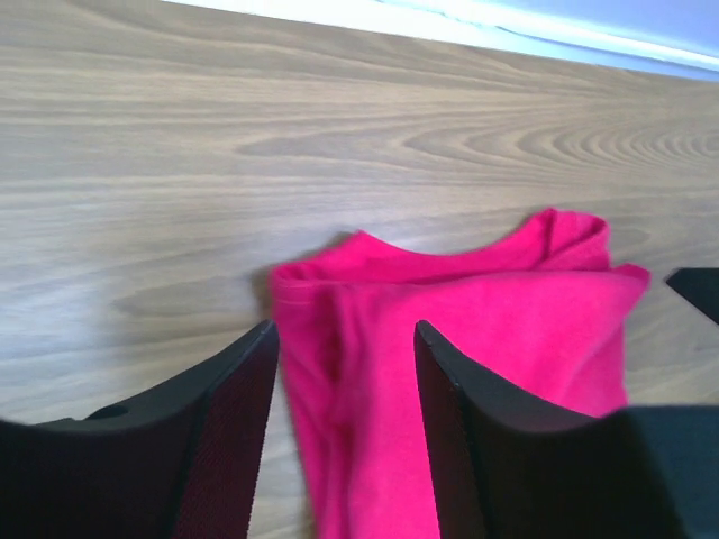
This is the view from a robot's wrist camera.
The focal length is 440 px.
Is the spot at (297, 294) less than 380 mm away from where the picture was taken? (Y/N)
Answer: Y
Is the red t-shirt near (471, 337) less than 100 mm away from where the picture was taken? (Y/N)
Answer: N
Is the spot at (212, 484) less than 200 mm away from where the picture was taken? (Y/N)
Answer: Y
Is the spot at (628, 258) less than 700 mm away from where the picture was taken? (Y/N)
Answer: Y
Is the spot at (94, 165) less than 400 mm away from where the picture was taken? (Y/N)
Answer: Y
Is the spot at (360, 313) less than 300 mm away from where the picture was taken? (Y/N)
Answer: Y
